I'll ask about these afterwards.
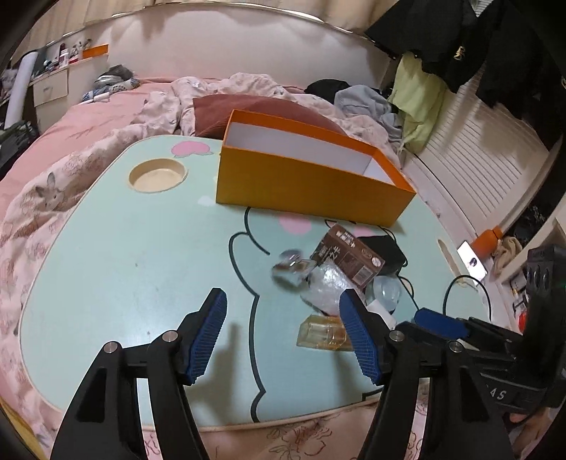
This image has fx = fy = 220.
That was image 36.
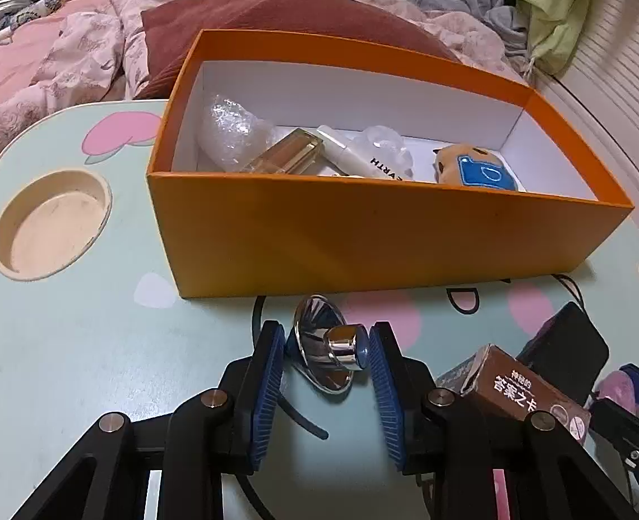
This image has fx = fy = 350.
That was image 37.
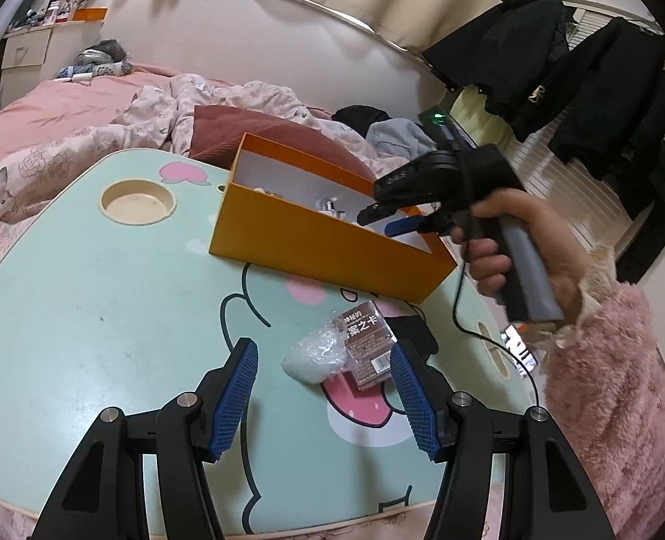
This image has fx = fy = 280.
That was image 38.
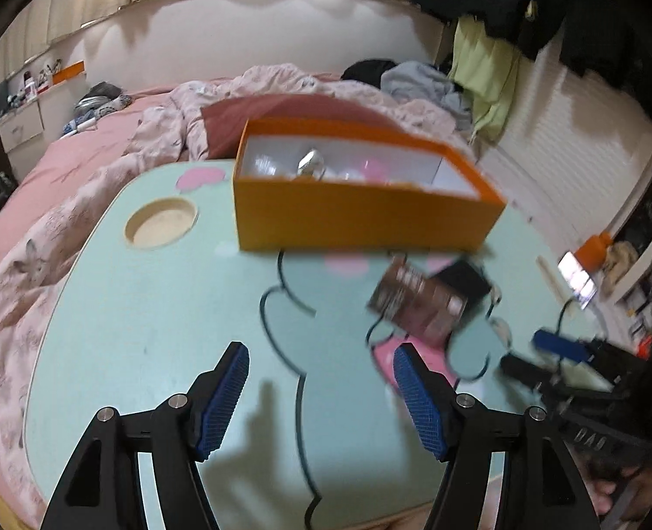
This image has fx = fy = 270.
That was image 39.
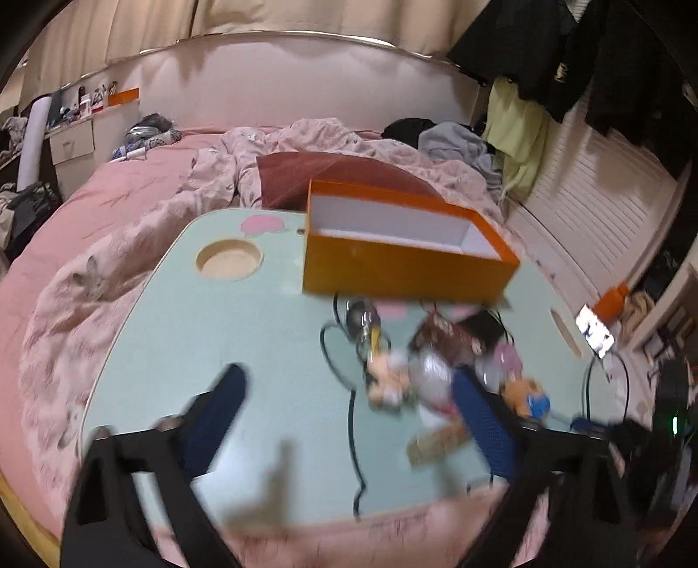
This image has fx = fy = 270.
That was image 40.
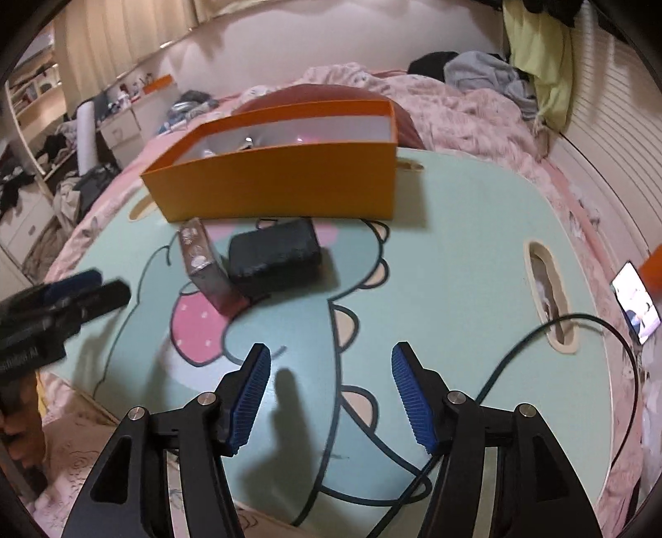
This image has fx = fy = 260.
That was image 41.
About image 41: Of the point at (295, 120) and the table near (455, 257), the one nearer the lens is the table near (455, 257).
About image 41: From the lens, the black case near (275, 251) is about 0.15 metres away.
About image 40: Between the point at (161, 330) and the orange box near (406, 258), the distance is 0.22 metres.
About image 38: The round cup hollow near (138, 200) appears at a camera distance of 0.21 metres.
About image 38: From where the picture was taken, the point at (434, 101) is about 1.24 metres away.
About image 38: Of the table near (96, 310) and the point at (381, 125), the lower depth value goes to the table near (96, 310).
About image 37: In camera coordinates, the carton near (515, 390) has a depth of 0.09 metres.
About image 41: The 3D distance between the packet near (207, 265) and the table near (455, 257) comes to 0.16 metres.
